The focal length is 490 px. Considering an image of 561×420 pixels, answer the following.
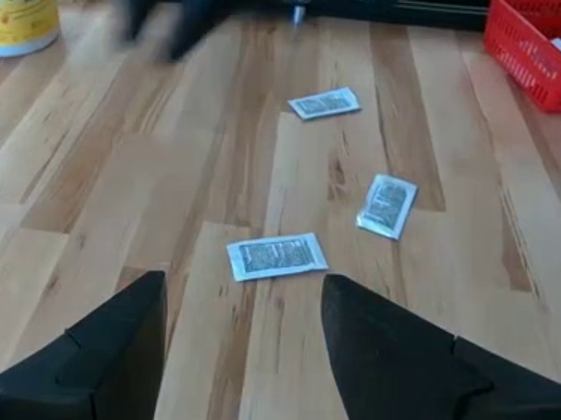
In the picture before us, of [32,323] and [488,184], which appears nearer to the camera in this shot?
[32,323]

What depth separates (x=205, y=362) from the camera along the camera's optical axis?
0.268 meters

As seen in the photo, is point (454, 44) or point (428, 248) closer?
point (428, 248)

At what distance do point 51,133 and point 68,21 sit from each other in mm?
210

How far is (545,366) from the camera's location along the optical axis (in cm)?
29.7

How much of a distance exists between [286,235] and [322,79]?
0.692ft

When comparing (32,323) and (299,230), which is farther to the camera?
(299,230)

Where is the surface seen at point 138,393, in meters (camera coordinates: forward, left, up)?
(0.074, 0.023, -0.029)

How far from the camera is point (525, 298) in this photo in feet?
1.084

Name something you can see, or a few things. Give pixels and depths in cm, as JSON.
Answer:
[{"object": "packet", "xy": [277, 254], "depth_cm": 32.7}]

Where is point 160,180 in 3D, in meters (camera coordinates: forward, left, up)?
(0.366, 0.093, 0.023)

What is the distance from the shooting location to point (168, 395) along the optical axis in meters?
0.251

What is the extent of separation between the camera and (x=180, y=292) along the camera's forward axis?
0.297 metres

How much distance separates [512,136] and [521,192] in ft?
0.242

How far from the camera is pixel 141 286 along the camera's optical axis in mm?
95

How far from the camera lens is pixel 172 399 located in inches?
9.84

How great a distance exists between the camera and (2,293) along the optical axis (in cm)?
27.7

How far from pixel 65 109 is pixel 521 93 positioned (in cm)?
43.5
